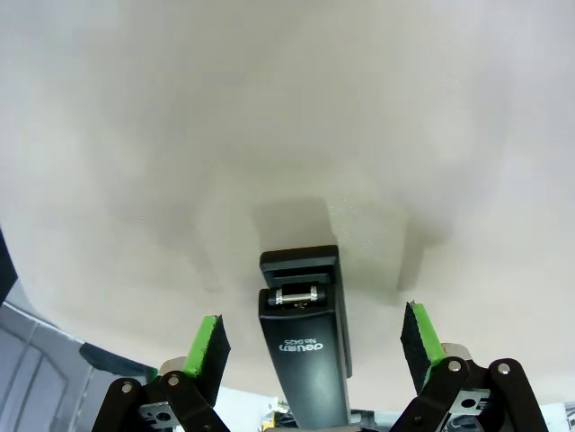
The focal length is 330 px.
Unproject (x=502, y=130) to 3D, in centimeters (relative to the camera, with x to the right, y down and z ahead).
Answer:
(7.5, -3.2, 9.4)

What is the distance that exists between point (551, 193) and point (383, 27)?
10.1cm

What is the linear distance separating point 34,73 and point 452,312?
231 mm

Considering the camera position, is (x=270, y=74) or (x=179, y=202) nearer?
(x=270, y=74)

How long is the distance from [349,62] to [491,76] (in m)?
0.05

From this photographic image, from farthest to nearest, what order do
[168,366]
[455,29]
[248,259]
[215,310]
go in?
[215,310] → [248,259] → [168,366] → [455,29]

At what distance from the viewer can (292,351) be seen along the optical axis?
0.386 ft

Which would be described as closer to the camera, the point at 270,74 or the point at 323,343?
the point at 270,74

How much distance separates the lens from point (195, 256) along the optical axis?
14.6 cm

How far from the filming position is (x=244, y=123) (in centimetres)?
10.3

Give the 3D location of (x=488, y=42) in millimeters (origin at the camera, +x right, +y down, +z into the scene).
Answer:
(61, -55, 76)

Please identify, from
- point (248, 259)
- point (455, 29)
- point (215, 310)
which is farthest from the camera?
point (215, 310)

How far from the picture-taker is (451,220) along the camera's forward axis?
121 millimetres

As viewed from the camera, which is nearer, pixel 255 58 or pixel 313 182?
pixel 255 58

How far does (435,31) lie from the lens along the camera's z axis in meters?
0.08

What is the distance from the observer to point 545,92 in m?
0.08

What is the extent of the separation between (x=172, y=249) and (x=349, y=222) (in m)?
0.08

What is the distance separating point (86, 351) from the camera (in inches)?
38.54

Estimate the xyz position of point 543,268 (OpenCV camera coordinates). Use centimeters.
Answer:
(13.8, 2.5, 13.7)

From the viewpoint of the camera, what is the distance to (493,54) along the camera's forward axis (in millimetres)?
78

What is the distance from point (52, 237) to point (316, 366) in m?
0.15

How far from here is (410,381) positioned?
22.6 centimetres

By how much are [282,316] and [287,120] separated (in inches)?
2.62
